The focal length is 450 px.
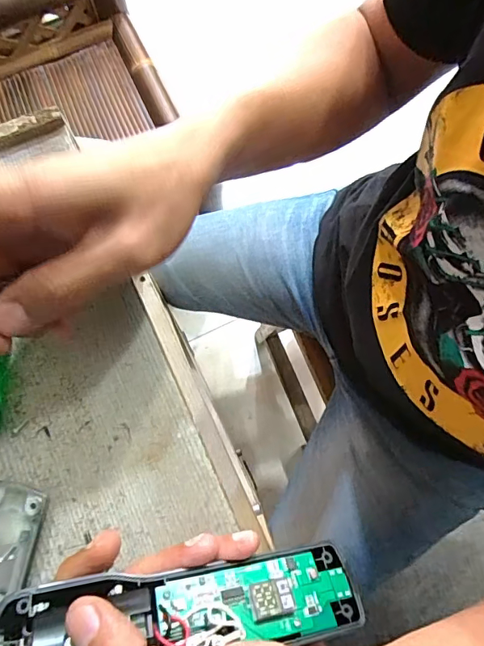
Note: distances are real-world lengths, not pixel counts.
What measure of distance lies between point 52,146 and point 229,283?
1.212 ft

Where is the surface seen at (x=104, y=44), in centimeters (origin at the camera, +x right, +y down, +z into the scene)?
(-28.6, -57.9, 88.9)

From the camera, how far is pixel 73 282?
0.188 m

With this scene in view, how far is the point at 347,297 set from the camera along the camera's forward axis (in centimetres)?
45.6

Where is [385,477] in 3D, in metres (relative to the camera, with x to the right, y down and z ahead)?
(0.161, 0.171, 0.529)

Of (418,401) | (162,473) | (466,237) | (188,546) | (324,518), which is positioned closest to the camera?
(188,546)

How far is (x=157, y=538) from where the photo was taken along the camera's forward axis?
0.783ft

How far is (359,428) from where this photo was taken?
1.776ft

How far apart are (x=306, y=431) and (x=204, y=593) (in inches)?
31.07

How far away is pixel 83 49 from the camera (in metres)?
0.886

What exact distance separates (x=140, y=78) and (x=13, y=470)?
922mm

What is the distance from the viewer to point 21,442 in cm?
24.3

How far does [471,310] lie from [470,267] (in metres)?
0.034

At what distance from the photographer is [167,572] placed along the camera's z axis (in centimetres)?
20.1

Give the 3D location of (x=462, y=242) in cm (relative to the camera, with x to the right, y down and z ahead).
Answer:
(13.5, -5.1, 28.2)

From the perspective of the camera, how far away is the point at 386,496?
1.746 ft

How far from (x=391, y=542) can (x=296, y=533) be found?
0.360ft

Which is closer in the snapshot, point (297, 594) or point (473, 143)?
point (297, 594)

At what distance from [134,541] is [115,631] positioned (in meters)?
0.077

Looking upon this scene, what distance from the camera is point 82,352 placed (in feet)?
0.826

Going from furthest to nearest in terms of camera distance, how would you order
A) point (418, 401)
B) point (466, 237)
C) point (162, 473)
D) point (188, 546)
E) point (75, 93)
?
point (75, 93) > point (418, 401) > point (466, 237) > point (162, 473) > point (188, 546)

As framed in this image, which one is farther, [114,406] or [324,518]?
[324,518]
